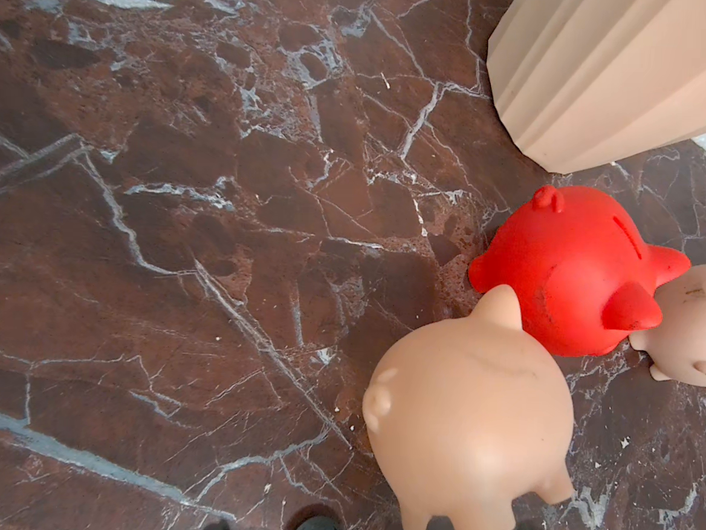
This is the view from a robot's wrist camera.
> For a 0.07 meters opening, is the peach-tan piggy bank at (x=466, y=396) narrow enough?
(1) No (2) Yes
1
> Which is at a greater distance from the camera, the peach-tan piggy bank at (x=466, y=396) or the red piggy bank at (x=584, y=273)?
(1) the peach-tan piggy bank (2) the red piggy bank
2
